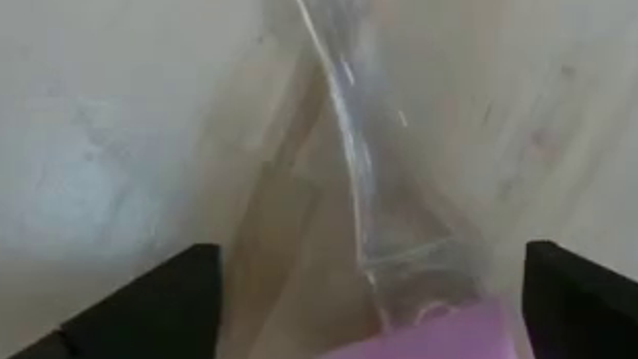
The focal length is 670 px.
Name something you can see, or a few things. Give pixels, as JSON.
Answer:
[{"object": "clear handle", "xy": [339, 89]}]

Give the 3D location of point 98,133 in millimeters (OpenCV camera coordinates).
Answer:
(-36, -8, 111)

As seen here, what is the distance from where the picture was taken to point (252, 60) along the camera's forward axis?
4.51 inches

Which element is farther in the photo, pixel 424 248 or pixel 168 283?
pixel 424 248

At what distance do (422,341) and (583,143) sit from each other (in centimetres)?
4.7

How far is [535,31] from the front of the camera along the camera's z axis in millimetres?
122

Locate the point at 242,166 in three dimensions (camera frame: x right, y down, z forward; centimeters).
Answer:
(-1.3, -0.2, 11.4)

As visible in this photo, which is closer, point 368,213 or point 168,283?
point 168,283

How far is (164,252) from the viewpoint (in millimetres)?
112

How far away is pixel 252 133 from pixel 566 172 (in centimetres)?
5.7

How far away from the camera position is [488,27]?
0.396 feet

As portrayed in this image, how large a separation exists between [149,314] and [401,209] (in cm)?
5.3

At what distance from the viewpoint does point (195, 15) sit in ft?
0.372

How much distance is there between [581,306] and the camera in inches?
3.43

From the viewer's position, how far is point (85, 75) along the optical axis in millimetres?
111

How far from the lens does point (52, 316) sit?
0.110 m
